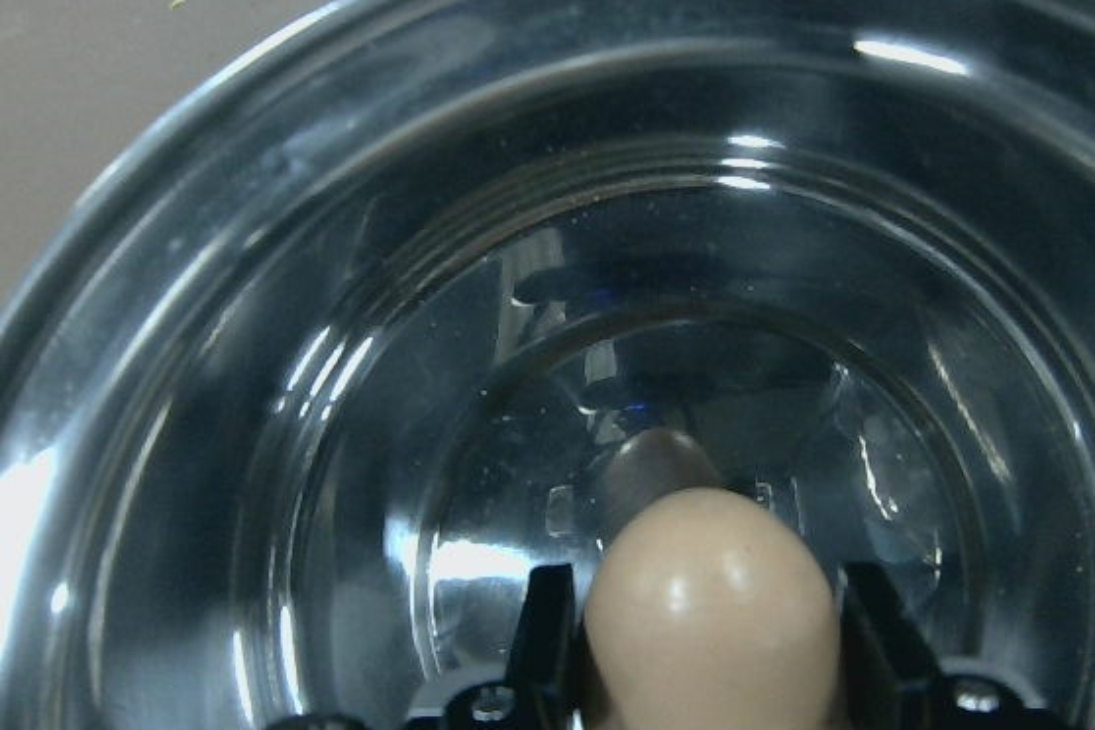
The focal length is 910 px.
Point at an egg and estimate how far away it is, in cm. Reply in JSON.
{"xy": [713, 636], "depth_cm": 13.2}
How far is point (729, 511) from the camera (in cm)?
14.5
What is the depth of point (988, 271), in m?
0.18
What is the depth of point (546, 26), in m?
0.14
